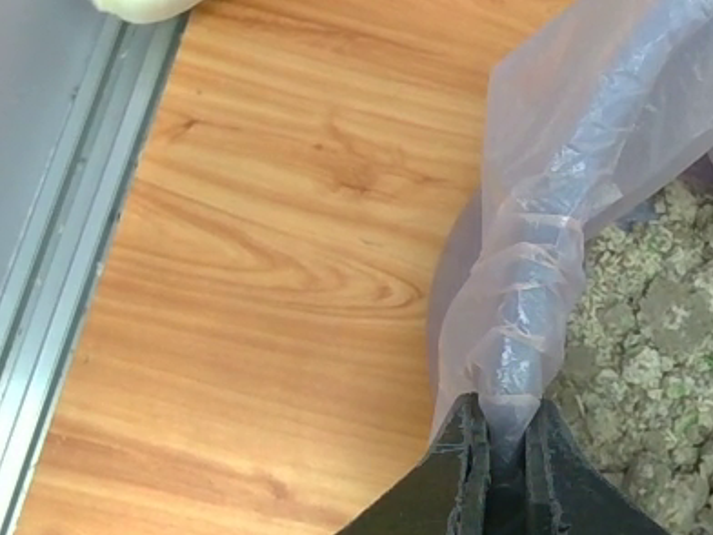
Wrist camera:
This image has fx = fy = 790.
- Need depth of the surface at (164, 497) from the camera. Measure in centimetres. Answer in JSON.
- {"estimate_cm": 40.6}
- The surface at (675, 290) and the surface at (50, 4): distance (centimetres)? Answer in JSON.
- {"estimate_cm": 34.6}
- Determine the distance from the surface at (102, 273) to the surface at (602, 257). Measure in centimetres. Answer in JSON.
- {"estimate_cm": 25.5}
- How far does the surface at (102, 273) lie from the point of view of this shot (centimetres)? Answer in JSON.
- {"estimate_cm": 43.6}
